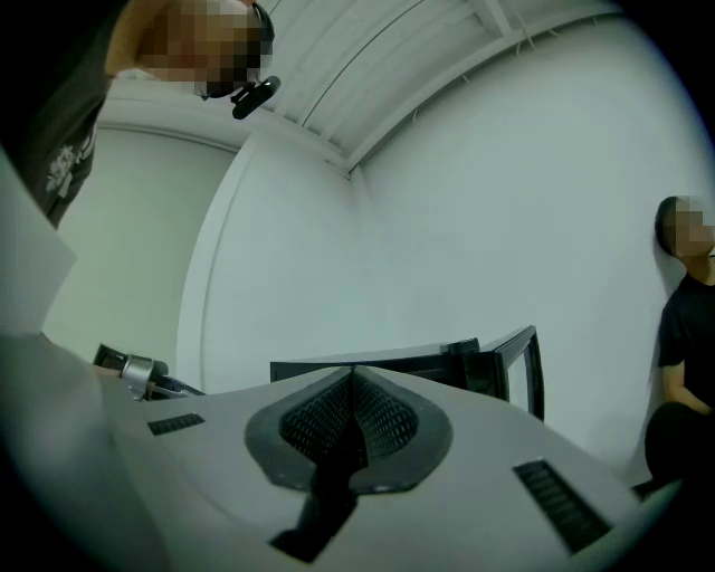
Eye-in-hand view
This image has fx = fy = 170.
The real-world distance between pixel column 483, row 342 and pixel column 323, row 258 is approximately 96.2 centimeters.
The depth of pixel column 483, row 342 is 64.2 centimeters.
Between pixel column 336, row 217 and pixel column 420, row 211, the one lying at greater depth is pixel column 336, row 217.
In this image, the depth of pixel column 340, row 215 is roughly 125.0 centimeters.
From the lens, pixel column 323, row 258 is about 100.4 centimeters away.
As the crow flies, pixel column 420, row 211 to pixel column 336, row 217 is 60.5 centimeters.
From the lens, pixel column 374, row 167 is about 136.0 centimeters away.
The distance of pixel column 350, row 248 from pixel column 340, row 215 is about 30.1 centimeters.
